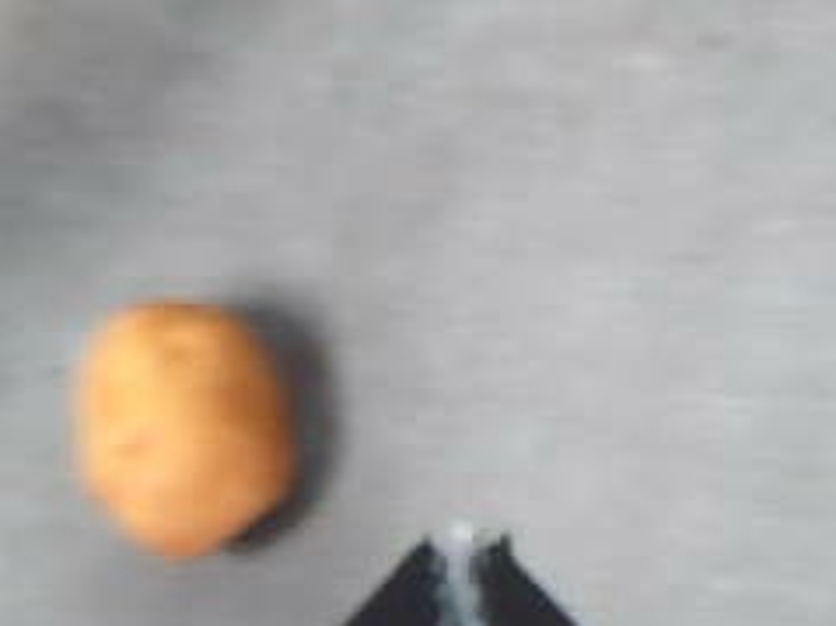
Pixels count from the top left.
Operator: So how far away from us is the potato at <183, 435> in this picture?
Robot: 482mm
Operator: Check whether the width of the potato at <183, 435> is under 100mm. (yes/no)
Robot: Yes
